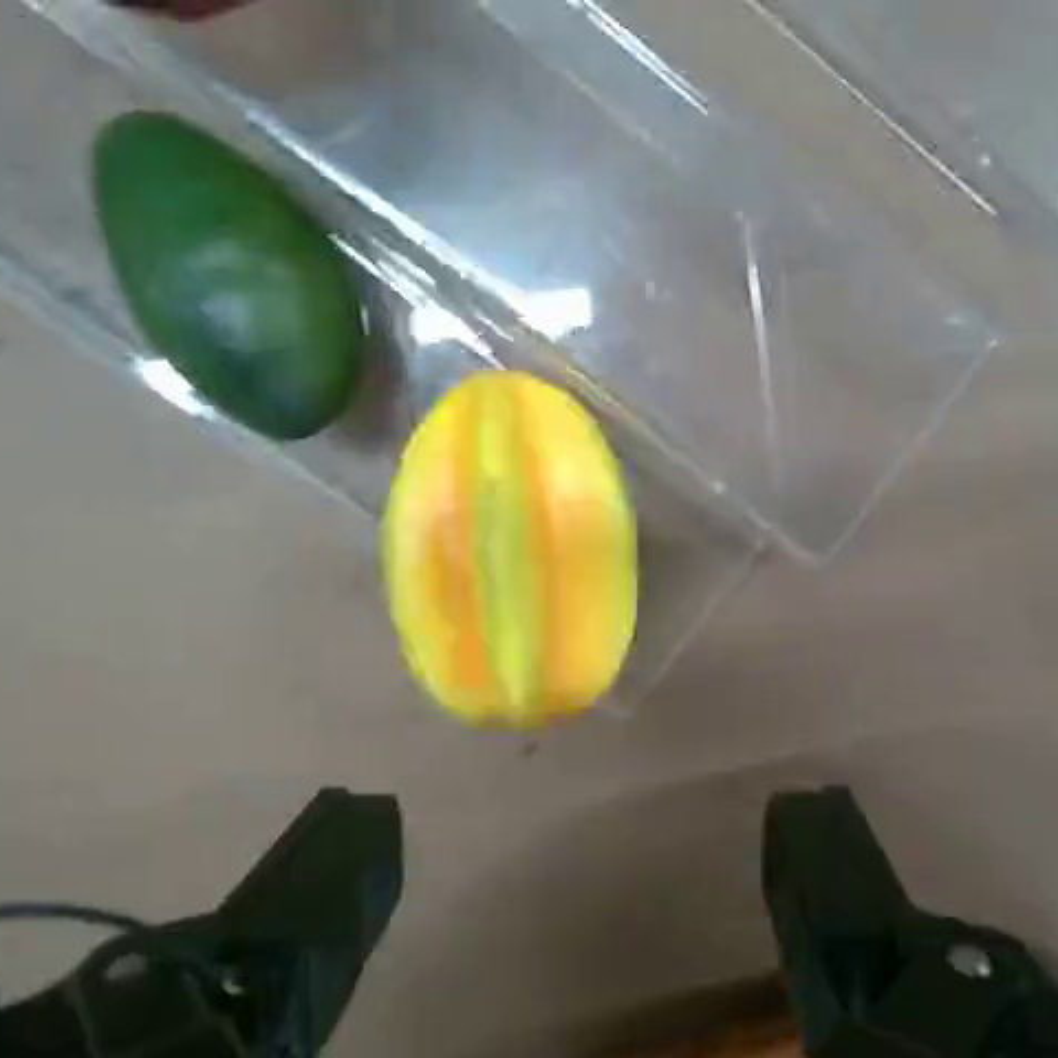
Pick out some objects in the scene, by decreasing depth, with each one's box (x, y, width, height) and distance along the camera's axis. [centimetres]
1. clear plastic container: [31, 0, 974, 560], 31.5 cm
2. yellow star fruit: [381, 370, 258, 357], 22.7 cm
3. green avocado: [93, 112, 271, 329], 21.4 cm

